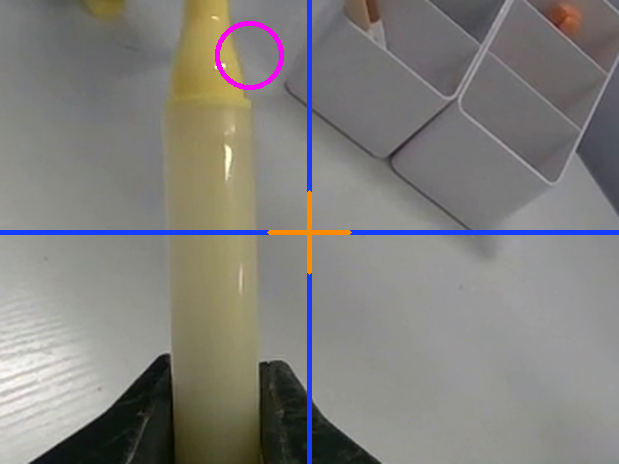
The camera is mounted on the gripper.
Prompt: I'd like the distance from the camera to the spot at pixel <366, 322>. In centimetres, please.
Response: 42.5 centimetres.

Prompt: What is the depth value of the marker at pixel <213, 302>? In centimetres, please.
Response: Its depth is about 11.0 centimetres.

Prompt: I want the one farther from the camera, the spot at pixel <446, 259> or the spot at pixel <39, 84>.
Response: The spot at pixel <446, 259>.

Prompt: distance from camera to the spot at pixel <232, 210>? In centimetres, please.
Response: The camera is 11.1 centimetres from the spot at pixel <232, 210>.

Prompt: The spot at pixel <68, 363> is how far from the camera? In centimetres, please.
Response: Somewhere near 30.0 centimetres.

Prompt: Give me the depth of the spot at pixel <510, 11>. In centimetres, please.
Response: Close to 52.7 centimetres.

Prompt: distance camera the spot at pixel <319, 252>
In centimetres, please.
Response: Estimated at 43.4 centimetres.

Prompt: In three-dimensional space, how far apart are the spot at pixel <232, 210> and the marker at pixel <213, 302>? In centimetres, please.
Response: It comes to 1.5 centimetres.

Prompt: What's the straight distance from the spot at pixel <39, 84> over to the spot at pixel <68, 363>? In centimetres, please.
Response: Around 16.0 centimetres.

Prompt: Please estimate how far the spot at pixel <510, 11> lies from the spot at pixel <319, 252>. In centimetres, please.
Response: Approximately 23.3 centimetres.

